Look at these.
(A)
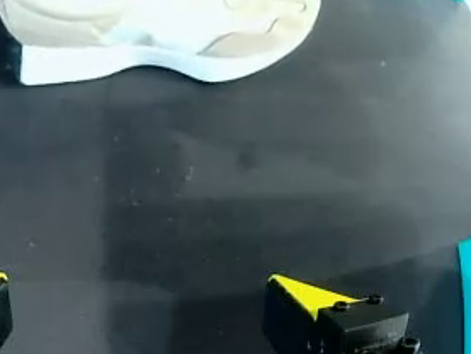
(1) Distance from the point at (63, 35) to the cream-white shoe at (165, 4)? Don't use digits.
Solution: eight centimetres
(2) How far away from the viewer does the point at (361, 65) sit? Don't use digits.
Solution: thirty-seven centimetres
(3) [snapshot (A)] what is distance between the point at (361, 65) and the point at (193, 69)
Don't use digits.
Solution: twenty centimetres
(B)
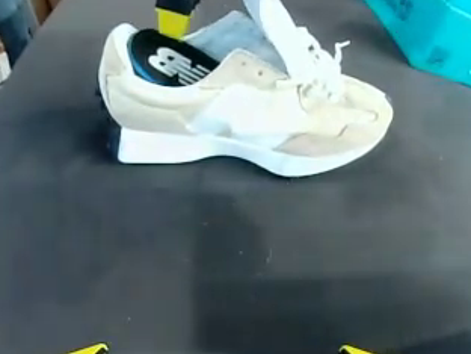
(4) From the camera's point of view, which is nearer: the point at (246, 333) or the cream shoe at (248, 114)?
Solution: the point at (246, 333)
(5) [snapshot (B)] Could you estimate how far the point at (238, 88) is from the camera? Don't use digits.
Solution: twenty-four centimetres
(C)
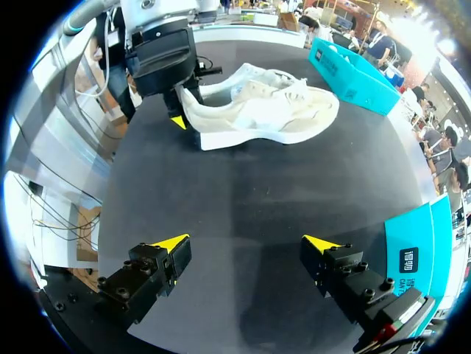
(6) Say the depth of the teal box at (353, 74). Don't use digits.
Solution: thirty centimetres
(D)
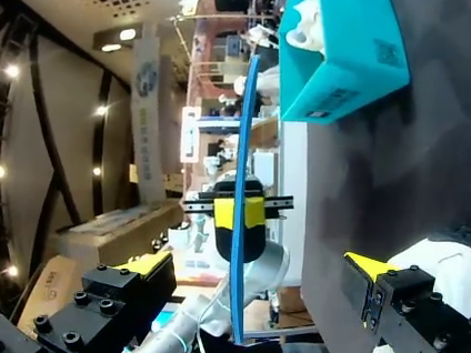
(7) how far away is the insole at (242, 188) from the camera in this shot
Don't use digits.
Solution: eighteen centimetres
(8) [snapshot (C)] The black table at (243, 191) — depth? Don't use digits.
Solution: twenty-six centimetres
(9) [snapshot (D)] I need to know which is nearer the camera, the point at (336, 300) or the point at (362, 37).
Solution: the point at (362, 37)
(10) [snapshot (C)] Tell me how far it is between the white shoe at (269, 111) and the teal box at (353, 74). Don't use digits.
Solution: thirty-seven centimetres
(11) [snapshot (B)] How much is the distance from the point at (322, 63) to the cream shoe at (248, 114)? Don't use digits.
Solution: eight centimetres
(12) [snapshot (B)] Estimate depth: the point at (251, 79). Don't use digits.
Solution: twenty-four centimetres
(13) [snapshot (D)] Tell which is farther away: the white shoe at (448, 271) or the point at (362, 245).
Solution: the point at (362, 245)
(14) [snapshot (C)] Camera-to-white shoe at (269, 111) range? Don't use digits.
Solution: twenty-three centimetres
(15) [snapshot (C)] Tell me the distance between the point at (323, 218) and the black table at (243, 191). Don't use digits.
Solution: fifteen centimetres
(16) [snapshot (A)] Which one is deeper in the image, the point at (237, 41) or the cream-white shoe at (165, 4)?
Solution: the point at (237, 41)
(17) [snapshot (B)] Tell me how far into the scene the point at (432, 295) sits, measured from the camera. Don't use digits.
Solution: twenty-five centimetres
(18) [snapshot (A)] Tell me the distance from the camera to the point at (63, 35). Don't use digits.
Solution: twenty-two centimetres
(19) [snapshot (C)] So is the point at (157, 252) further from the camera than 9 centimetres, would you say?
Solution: no
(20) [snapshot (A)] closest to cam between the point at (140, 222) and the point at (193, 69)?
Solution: the point at (140, 222)
